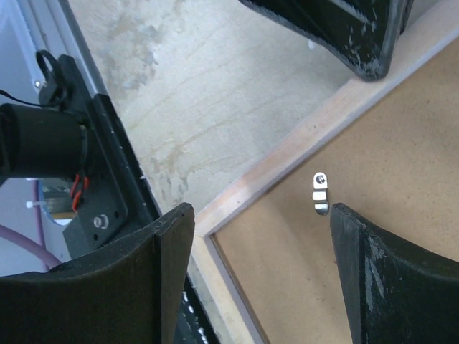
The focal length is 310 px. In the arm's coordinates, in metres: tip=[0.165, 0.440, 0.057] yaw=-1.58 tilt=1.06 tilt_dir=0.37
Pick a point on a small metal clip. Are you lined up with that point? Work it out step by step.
Small metal clip: at (319, 182)
Where the gripper would land if it went straight down: (296, 206)
Gap right in the picture ~ 0.015 m
Gap up in the picture ~ 0.014 m
Picture right, in the arm's axes = (cos(yaw), sin(yaw)) = (cos(-1.58), sin(-1.58)) = (-0.009, -1.000)
Picture up, in the arm's axes = (-sin(yaw), cos(yaw)) = (1.000, -0.009)
Move = gap right * picture right + gap up * picture up = 0.015 * (-0.009, -1.000) + 0.014 * (1.000, -0.009) = (0.014, -0.015) m
Target = tip + move = (0.165, 0.440) + (0.014, -0.015) = (0.179, 0.425) m
Length of the move = sqrt(0.014**2 + (-0.015)**2) = 0.021 m
Lined up (within 0.02 m)? 0.021 >= 0.02, so no
